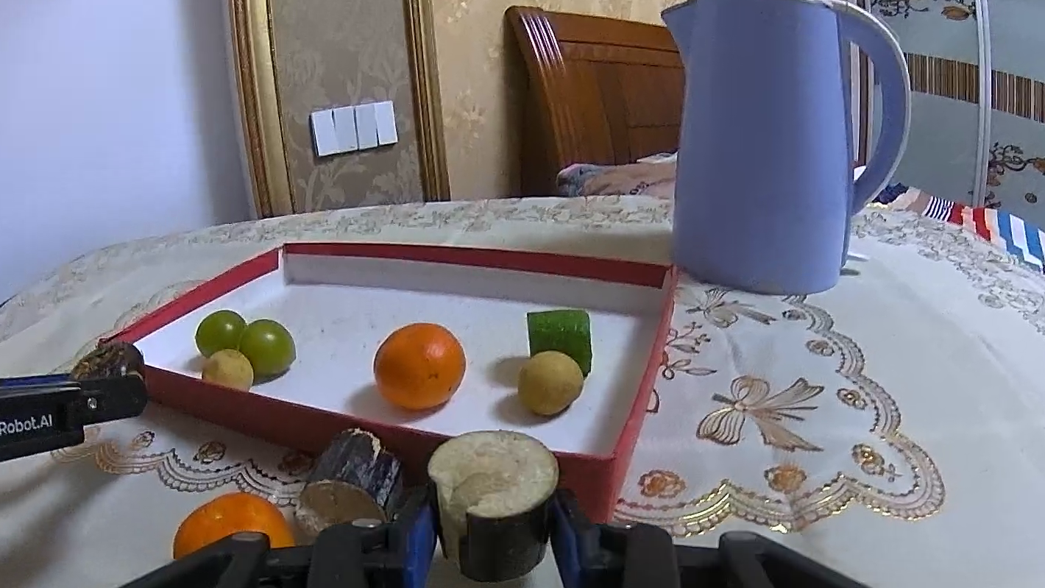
**Which has the larger depth value, the orange near x=419, y=366 or the blue kettle? Tell me briefly.**
The blue kettle sits farther back.

**Estimate the camera's range to the small tan round fruit near x=550, y=382. Roughly is fine. Tell me briefly.**
The camera is 24 centimetres from the small tan round fruit near x=550, y=382.

**How much is the width of the orange near x=419, y=366? Roughly is fine. Tell me briefly.**
I'd say 4 centimetres.

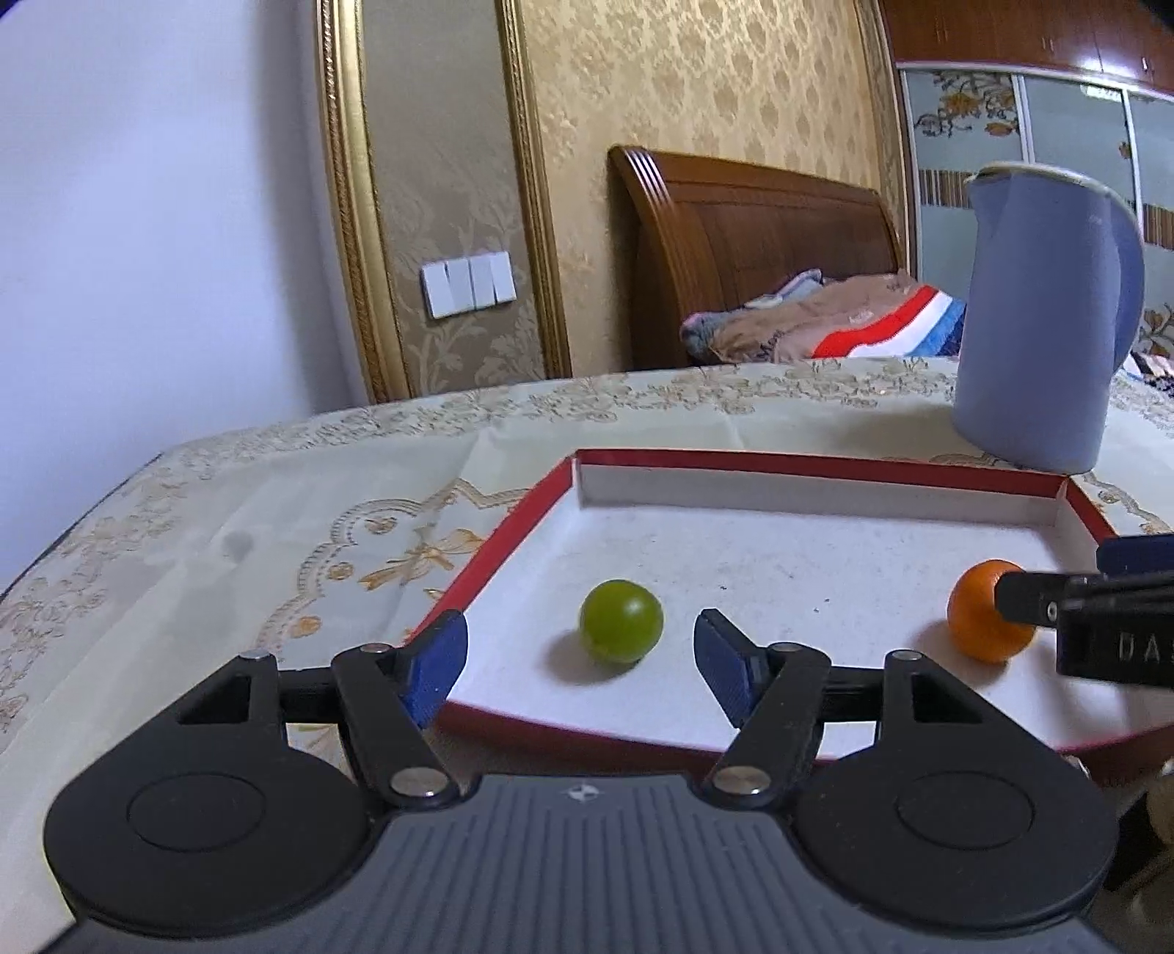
**Which has the larger depth value, the tray or the green fruit? Tell me briefly.**
The tray sits farther back.

**Estimate the camera's range to the orange. Roughly is fine. Tell me briefly.**
The camera is 17 centimetres from the orange.

**How much is the width of the green fruit? Roughly is fine. Tell me briefly.**
I'd say 3 centimetres.

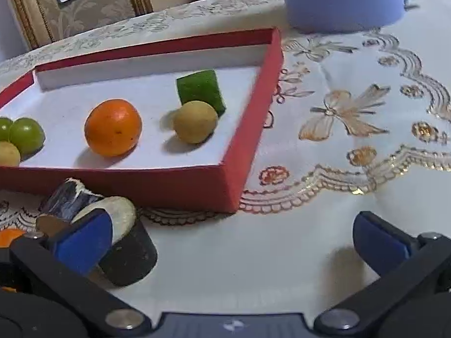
**Which has the larger depth value, the small tan round fruit near x=197, y=117 or the red tray? Tell me briefly.**
The small tan round fruit sits farther back.

**Estimate the camera's range to the orange near x=112, y=129. Roughly is fine. Tell me briefly.**
The camera is 24 centimetres from the orange near x=112, y=129.

